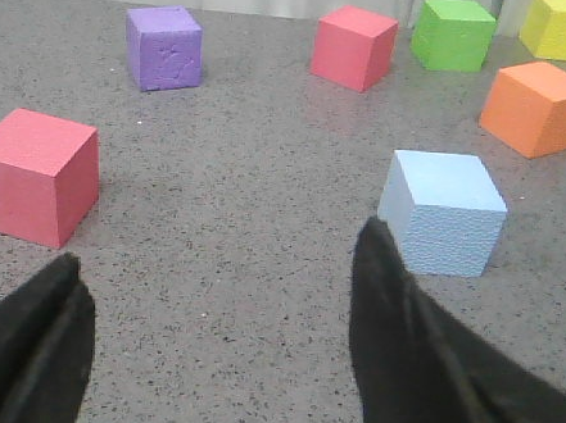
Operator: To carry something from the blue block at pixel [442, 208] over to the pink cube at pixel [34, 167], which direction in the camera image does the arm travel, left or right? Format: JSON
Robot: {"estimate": "left"}
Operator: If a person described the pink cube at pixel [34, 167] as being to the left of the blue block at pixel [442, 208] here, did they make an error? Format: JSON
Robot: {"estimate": "no"}
